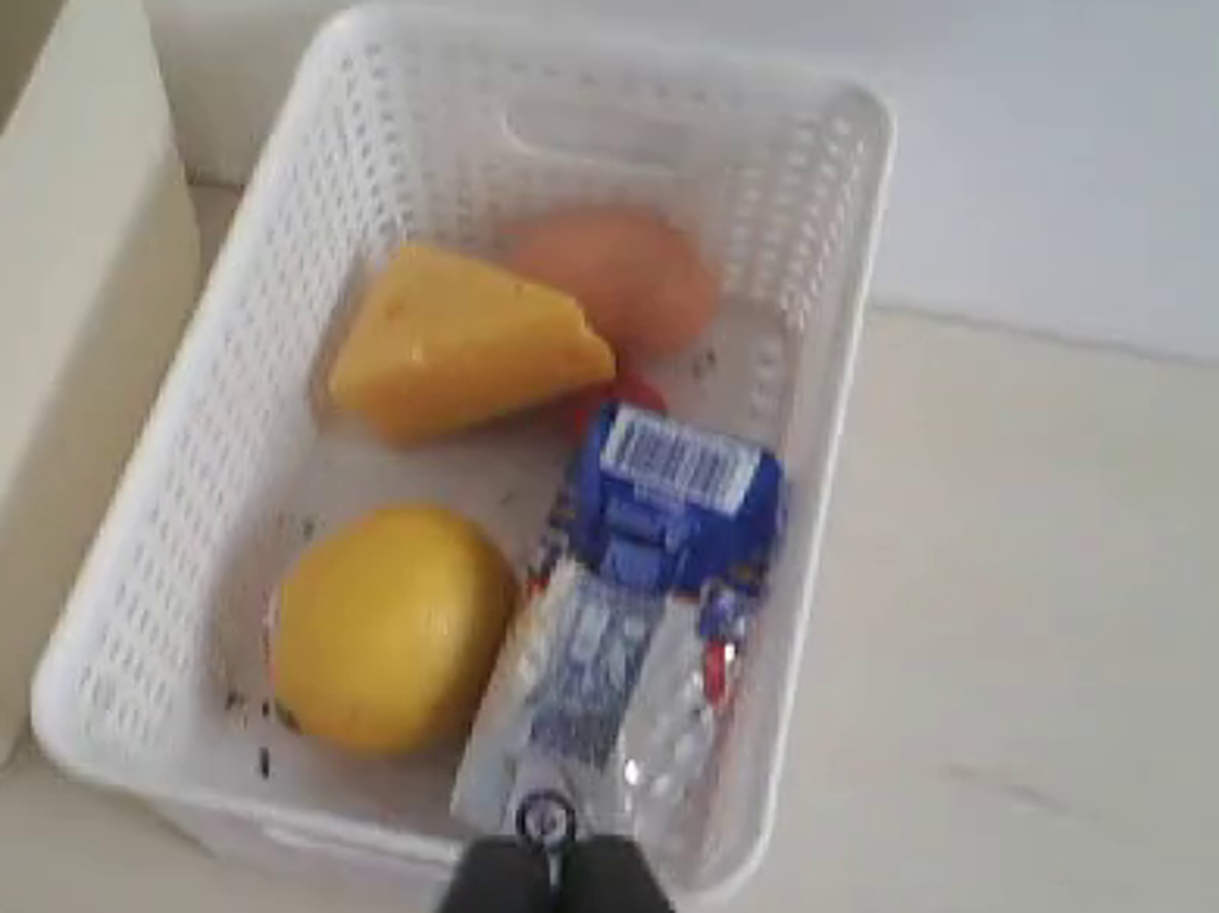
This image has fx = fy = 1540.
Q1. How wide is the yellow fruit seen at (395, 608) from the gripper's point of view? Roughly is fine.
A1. about 52 mm

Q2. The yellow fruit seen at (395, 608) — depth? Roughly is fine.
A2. about 347 mm

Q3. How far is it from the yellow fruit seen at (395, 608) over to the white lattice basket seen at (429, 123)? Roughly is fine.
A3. about 145 mm

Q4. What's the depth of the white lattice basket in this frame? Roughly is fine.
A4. about 416 mm

